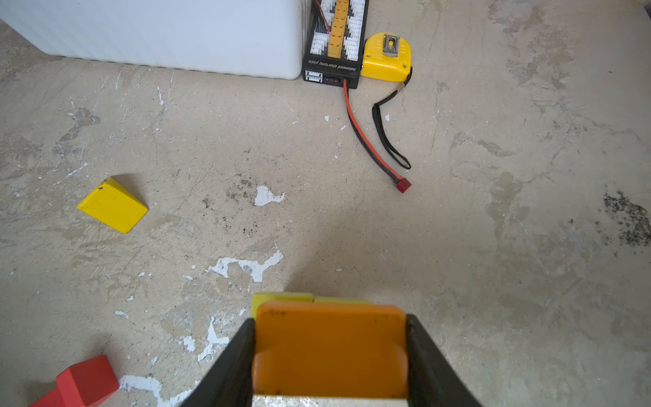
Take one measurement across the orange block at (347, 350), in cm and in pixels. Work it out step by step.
True span ≈ 5.4 cm
Opposite edges: (255, 347), (406, 352)
Span in the image = √((406 - 255)² + (352 - 347)²) = 151 px
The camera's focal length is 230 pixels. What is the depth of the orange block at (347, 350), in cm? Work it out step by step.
Depth = focal length × true span / span in the image = 230 × 5.4 / 151 = 8.2 cm
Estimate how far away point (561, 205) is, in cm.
24.6
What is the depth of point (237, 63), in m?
0.256
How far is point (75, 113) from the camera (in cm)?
25.6
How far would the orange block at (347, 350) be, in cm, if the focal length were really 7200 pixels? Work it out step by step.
Depth = focal length × true span / span in the image = 7200 × 5.4 / 151 = 257.5 cm
